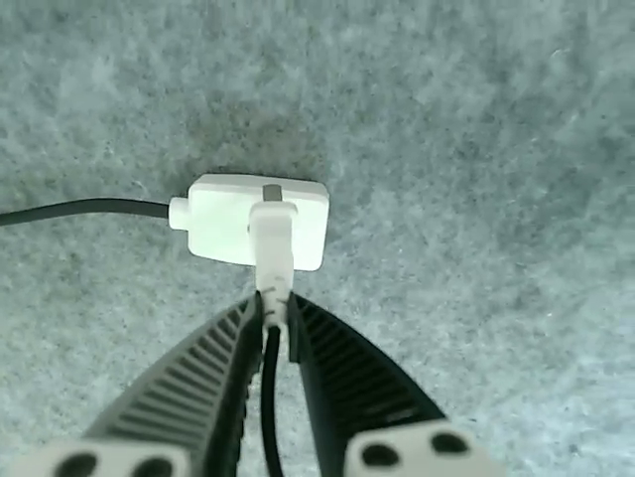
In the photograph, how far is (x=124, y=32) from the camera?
151mm

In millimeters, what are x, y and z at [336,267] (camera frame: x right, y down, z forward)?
(12, 14, 188)

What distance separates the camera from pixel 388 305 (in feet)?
0.643

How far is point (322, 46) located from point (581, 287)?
0.500 feet

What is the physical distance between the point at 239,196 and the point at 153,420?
3.68 inches

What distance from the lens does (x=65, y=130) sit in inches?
6.44

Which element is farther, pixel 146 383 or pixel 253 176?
pixel 253 176

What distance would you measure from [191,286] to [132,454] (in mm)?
116

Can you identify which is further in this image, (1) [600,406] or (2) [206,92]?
(1) [600,406]

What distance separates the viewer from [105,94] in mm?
159

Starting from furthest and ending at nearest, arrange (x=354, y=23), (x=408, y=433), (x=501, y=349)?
1. (x=501, y=349)
2. (x=354, y=23)
3. (x=408, y=433)

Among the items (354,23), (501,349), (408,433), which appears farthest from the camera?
(501,349)

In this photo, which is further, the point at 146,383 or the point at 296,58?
the point at 296,58

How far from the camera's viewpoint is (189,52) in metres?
0.154

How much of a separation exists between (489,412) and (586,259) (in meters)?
0.089

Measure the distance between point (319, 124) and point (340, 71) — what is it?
20 millimetres

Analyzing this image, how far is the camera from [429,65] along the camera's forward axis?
157 mm

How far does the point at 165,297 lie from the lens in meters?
0.188

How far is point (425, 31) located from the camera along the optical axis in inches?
6.03

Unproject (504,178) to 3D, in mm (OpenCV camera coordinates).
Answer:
(76, -22, 174)

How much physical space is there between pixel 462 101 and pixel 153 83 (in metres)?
0.110

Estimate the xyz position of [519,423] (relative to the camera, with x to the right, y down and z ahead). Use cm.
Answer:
(10.9, 9.7, 23.3)

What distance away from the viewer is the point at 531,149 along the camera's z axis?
170mm
